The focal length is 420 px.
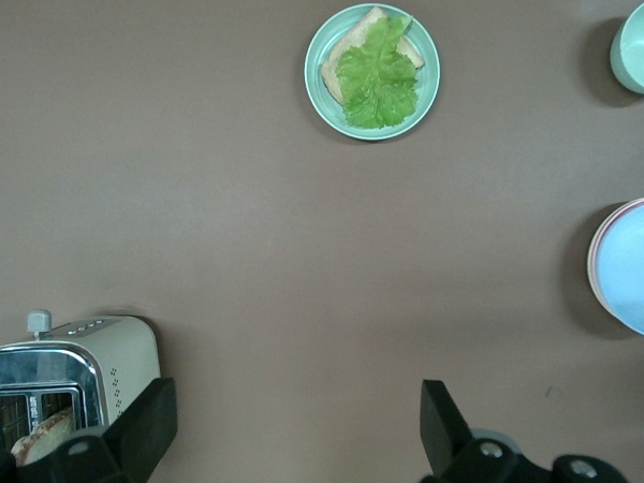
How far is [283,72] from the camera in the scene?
0.630 metres

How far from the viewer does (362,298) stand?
0.632 m

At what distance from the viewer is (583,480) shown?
9.1 centimetres

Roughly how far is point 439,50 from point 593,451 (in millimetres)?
662

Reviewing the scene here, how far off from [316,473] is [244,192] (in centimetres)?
44.7

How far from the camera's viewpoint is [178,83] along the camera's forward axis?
0.630m

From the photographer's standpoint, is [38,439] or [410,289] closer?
[38,439]

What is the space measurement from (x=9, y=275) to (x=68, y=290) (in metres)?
0.093

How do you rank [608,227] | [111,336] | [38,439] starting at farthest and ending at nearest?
1. [608,227]
2. [111,336]
3. [38,439]

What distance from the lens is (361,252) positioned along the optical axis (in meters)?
0.632

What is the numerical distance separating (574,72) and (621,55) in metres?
0.059

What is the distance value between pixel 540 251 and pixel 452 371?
229mm

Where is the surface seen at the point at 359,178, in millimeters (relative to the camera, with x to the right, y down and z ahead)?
(56, -95, 631)

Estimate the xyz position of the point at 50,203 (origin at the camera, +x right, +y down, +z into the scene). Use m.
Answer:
(-0.413, -0.058, 0.631)

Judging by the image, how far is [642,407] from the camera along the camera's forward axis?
63.4 cm

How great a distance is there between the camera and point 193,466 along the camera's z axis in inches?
25.02

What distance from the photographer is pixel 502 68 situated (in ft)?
2.068

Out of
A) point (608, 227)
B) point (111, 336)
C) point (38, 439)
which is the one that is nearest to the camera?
point (38, 439)

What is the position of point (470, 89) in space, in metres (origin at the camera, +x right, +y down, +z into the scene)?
(0.226, -0.230, 0.630)

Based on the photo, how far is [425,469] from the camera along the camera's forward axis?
634 millimetres

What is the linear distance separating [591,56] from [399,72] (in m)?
0.302

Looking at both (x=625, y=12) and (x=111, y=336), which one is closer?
(x=111, y=336)
